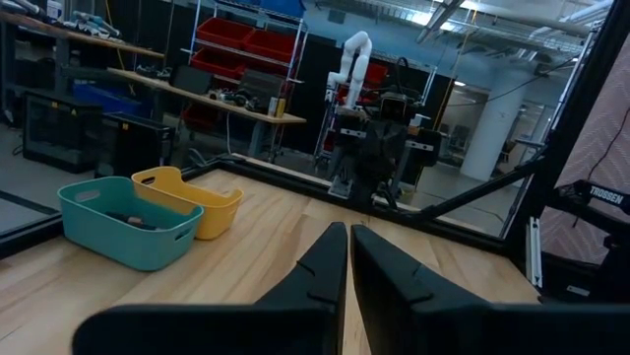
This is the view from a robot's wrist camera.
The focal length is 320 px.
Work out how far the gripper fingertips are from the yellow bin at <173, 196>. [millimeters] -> I'd put it at 389 mm.
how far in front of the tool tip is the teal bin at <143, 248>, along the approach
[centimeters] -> Still 21.1 cm.
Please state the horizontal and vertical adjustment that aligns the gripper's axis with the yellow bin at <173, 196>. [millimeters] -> It's 209 mm left and 114 mm down.
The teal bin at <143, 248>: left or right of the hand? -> Left.
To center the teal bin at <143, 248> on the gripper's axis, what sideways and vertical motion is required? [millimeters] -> It's 206 mm left and 136 mm down.
